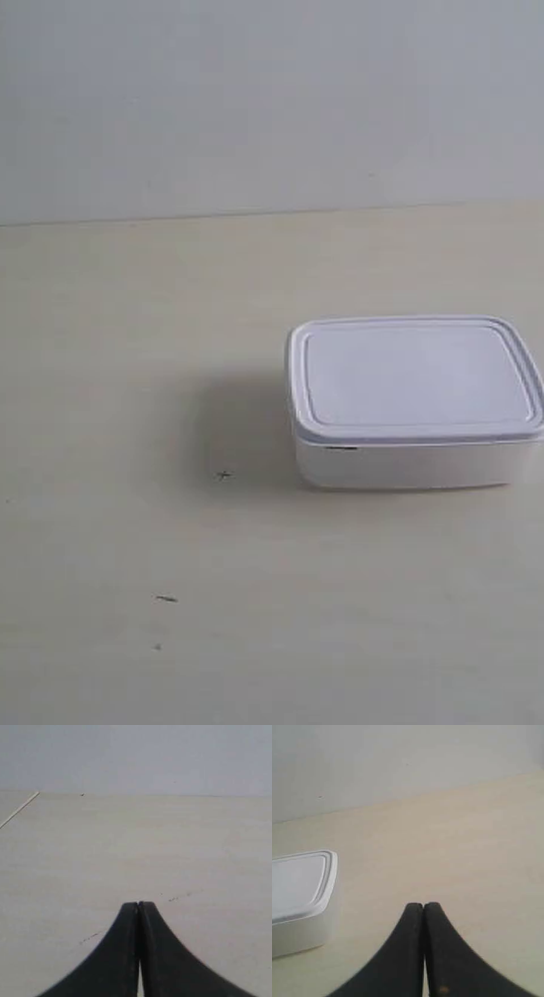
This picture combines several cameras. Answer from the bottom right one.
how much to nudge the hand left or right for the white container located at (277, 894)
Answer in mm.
Left: 167 mm

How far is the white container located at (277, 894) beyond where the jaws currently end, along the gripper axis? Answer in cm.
About 20.8 cm

